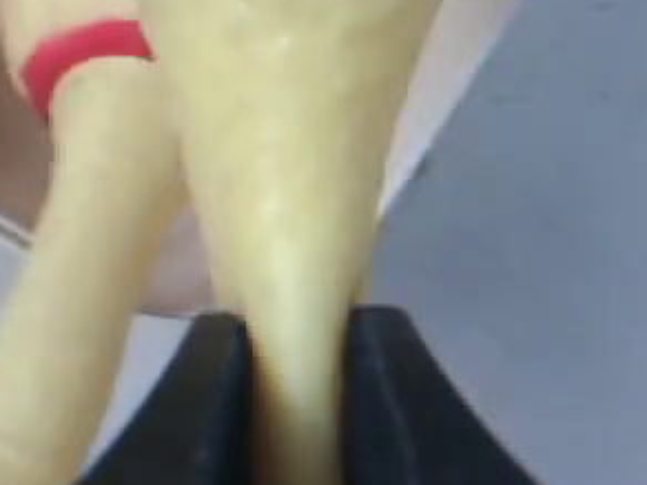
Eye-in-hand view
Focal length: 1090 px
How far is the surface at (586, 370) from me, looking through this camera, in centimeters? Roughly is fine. 45cm
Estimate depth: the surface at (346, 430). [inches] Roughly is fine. 4in
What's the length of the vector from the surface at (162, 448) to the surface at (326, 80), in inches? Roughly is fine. 2in
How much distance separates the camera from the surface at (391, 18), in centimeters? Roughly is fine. 13cm
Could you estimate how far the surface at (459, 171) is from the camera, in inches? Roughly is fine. 17in
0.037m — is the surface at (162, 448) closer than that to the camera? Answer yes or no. no
